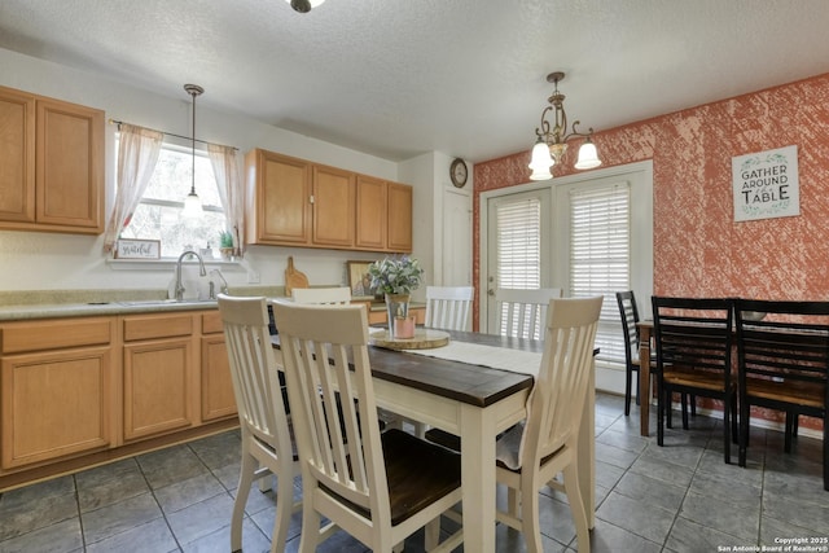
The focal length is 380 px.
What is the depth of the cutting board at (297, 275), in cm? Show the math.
Endpoints: (290, 255), (290, 296)
Real size ≈ 38.8 cm
Size in pixels = 296 - 255 = 41 px
Depth = focal length × real size / size in pixels = 380 × 38.8 / 41 = 359.6 cm
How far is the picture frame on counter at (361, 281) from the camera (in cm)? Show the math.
Endpoints: (359, 260), (359, 297)
Real size ≈ 40.3 cm
Size in pixels = 297 - 260 = 37 px
Depth = focal length × real size / size in pixels = 380 × 40.3 / 37 = 413.9 cm
